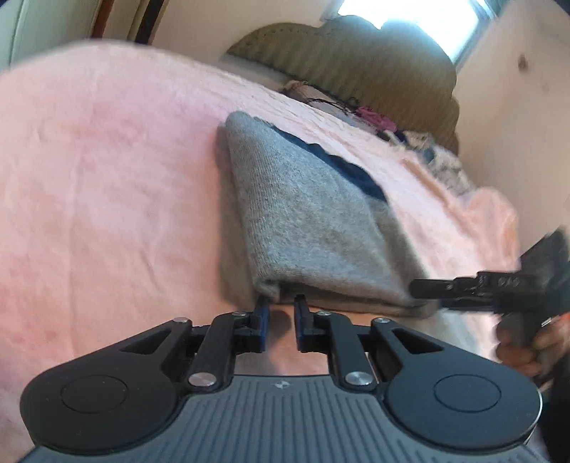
Input: Report the depth value at point <67, 196>. Measure in inches.
Output: 5.8 inches
Input: Tell which is farther away: point <110, 135> or point <361, 120>.
Output: Point <361, 120>
Input: Of point <164, 314> and point <394, 224>, which has the smaller depth?
Output: Point <164, 314>
Input: How far is point <471, 99> from me, looking through this camera, in inches?
Output: 59.0 inches
